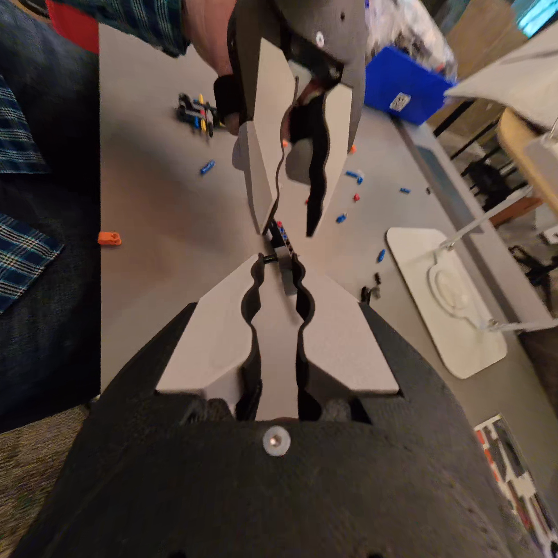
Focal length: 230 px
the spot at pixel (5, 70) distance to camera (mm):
244
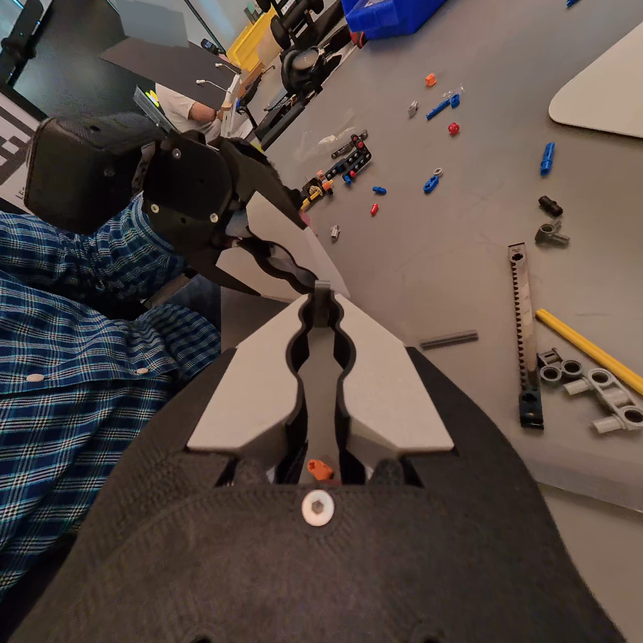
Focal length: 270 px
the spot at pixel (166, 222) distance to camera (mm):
192
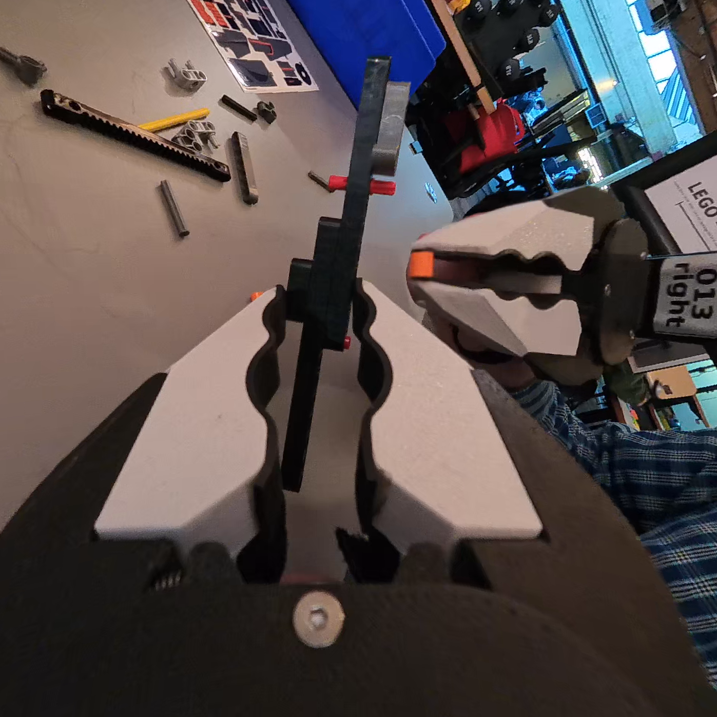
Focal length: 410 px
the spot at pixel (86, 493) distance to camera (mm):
65
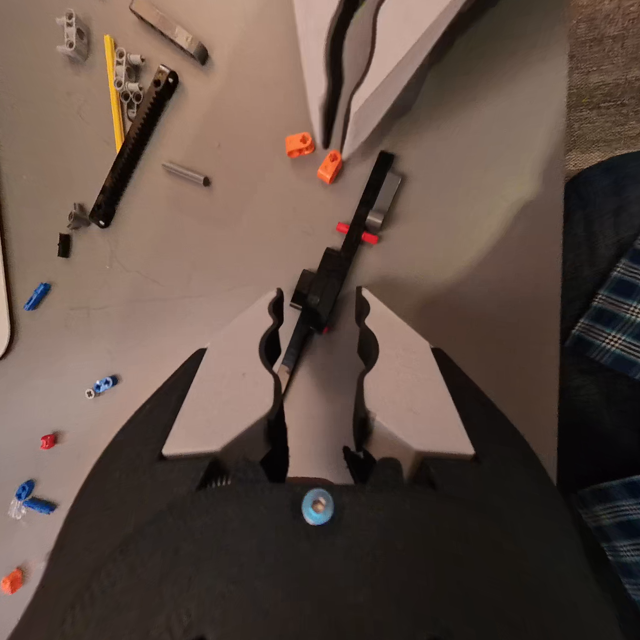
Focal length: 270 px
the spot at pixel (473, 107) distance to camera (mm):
137
